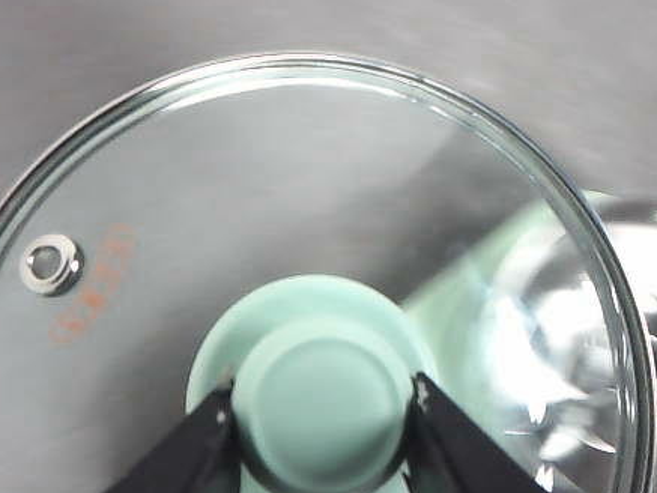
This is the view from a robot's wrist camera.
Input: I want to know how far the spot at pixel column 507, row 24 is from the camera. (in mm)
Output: about 485mm
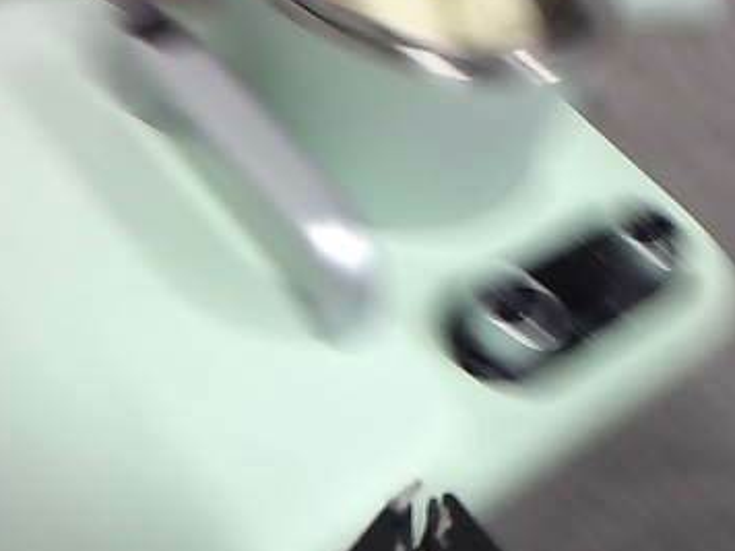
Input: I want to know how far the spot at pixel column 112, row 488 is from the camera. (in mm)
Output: about 259mm
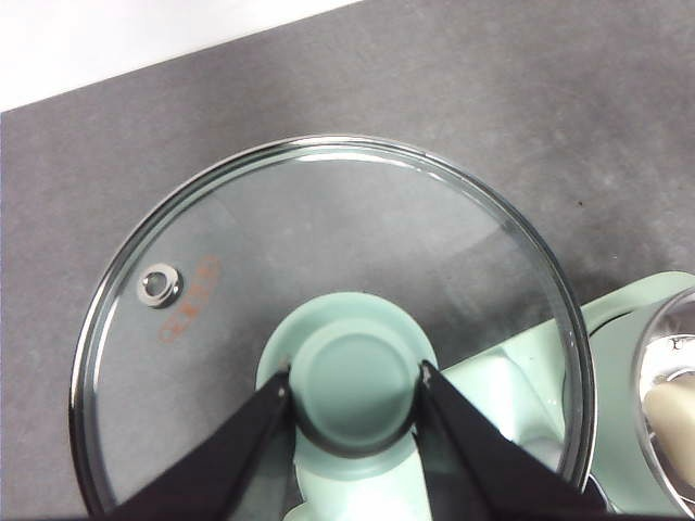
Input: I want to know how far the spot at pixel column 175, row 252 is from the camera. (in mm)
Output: about 151mm
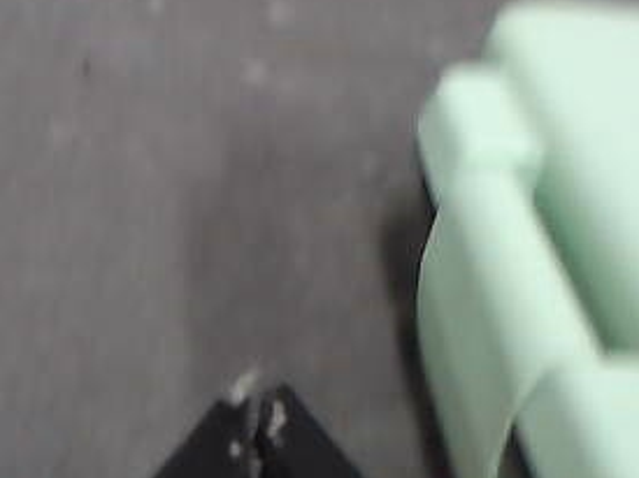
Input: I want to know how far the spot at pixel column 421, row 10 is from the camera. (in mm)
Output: about 574mm
